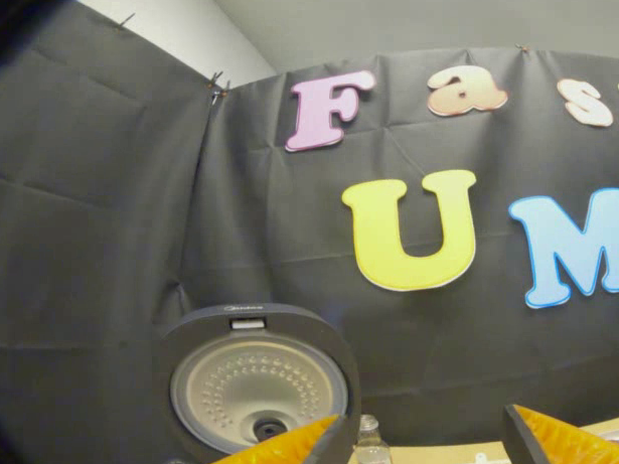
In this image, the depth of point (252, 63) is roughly 2.430 m.
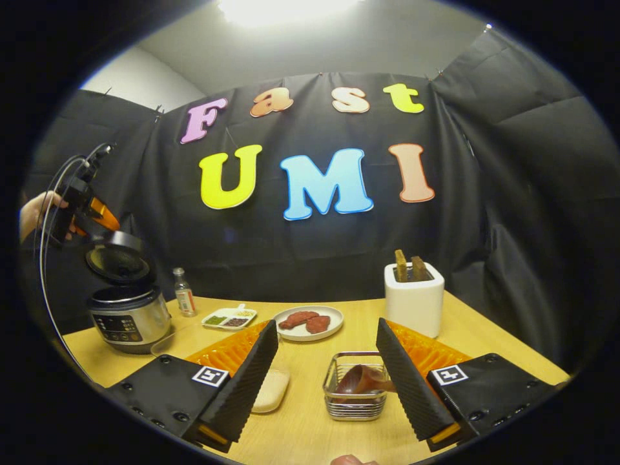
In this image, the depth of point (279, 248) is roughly 0.810 m.
